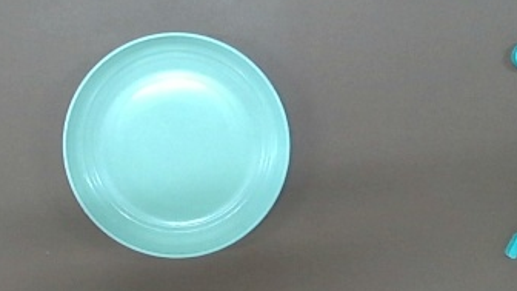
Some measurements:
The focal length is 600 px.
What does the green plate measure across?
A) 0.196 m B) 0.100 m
A
